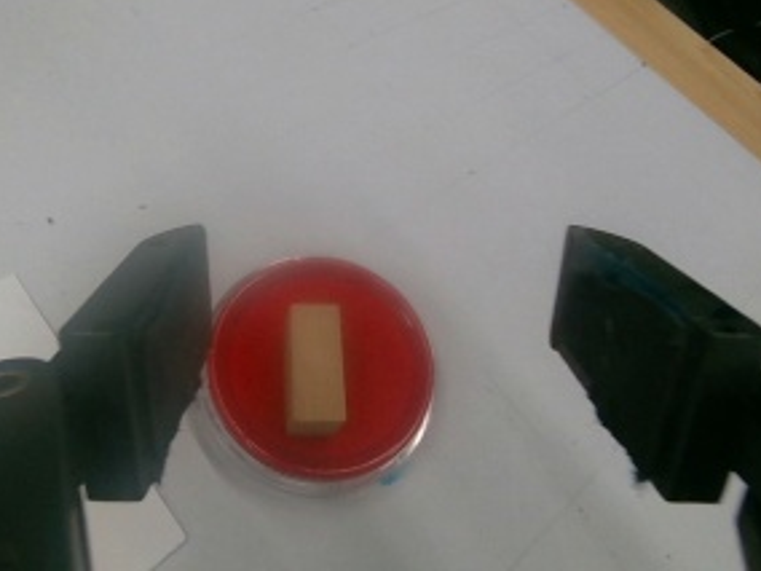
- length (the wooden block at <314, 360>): 3.7 cm
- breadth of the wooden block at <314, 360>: 1.6 cm
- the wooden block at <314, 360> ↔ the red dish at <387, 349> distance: 3.9 cm
